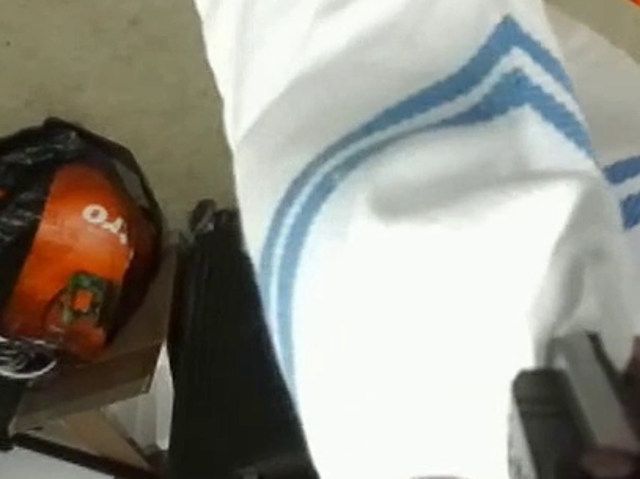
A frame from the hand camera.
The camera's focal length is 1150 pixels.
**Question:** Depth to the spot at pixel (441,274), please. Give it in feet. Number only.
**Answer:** 0.7

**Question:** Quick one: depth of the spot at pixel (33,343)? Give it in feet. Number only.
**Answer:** 6.1

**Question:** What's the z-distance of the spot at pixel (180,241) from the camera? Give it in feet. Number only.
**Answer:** 7.0

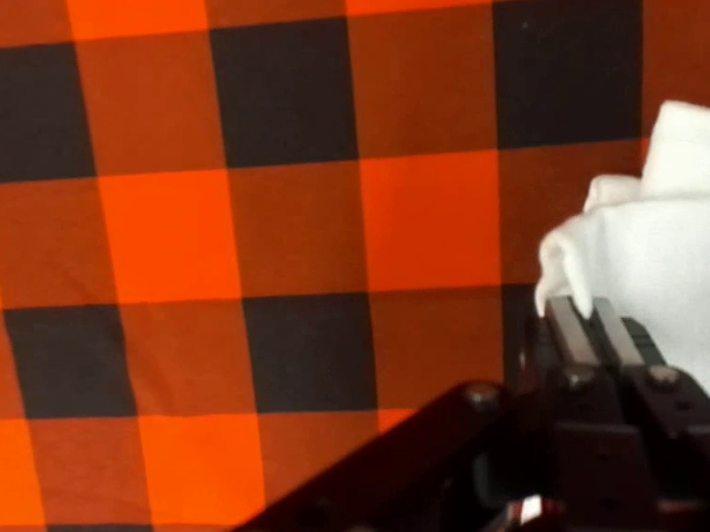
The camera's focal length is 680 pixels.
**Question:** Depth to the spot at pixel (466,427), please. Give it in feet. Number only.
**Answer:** 0.4

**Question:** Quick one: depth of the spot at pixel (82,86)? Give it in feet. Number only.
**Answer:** 0.7

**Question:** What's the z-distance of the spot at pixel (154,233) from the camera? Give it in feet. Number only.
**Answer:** 0.7

